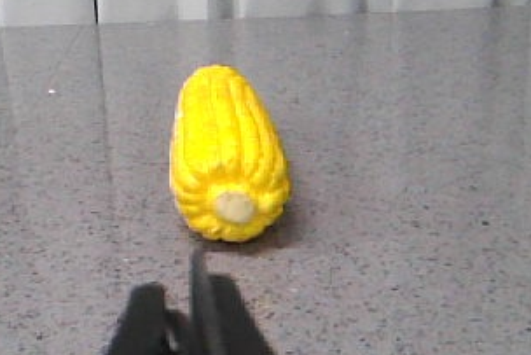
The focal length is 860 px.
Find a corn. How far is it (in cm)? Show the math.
Pixel: (231, 184)
Edge pixels: (170, 153), (283, 153)
Size in the image = 283 − 170 = 113 px
Physical size ≈ 5.0 cm
Depth = focal length × physical size ÷ size in the image = 860 × 5.0 ÷ 113 = 38.1 cm
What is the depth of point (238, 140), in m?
0.372
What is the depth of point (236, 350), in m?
0.092
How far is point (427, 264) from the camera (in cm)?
35.0
